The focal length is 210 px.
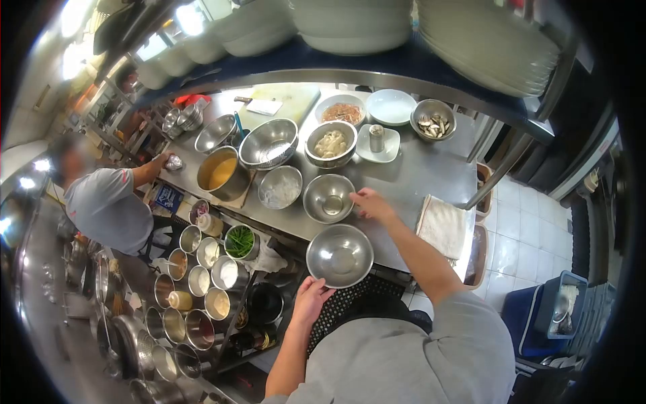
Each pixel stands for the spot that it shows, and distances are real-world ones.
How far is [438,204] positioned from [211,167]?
32.87 inches

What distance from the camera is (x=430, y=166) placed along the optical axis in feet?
2.019

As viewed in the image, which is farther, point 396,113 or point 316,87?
point 316,87

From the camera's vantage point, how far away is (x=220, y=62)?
0.448 m

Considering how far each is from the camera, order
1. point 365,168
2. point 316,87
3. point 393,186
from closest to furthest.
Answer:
point 393,186 → point 365,168 → point 316,87

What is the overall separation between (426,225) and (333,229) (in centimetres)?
28.2

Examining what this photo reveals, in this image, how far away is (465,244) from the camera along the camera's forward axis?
19.31 inches

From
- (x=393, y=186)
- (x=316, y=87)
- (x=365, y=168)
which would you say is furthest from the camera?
(x=316, y=87)

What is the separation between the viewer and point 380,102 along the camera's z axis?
721mm

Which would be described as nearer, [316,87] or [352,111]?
[352,111]

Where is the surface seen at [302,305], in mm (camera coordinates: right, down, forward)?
(-24, 234, 438)

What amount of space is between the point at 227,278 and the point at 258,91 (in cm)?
98.1

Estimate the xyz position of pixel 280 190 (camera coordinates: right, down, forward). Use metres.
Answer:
(-0.115, -0.048, 0.718)

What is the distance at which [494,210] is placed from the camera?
120.5 centimetres

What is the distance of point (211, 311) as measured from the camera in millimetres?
611

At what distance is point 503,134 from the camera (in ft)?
3.191

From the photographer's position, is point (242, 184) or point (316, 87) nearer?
point (242, 184)

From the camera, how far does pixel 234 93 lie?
115.0 centimetres

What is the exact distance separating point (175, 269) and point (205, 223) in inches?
16.15

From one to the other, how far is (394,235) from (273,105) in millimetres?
805

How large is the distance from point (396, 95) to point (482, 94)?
41.5 centimetres

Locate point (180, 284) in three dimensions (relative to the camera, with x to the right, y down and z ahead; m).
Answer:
(-0.553, 0.335, 0.679)

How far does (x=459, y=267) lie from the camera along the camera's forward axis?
0.477 meters
